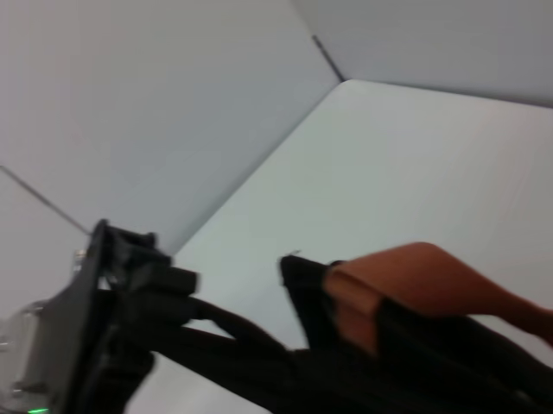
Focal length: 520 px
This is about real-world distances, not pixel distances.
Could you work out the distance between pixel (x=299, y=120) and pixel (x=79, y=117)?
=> 319 millimetres
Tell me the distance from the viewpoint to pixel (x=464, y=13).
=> 499 millimetres
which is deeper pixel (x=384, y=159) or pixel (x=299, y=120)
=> pixel (x=299, y=120)
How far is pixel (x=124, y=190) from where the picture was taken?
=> 709 millimetres
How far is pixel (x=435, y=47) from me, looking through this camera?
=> 573 millimetres
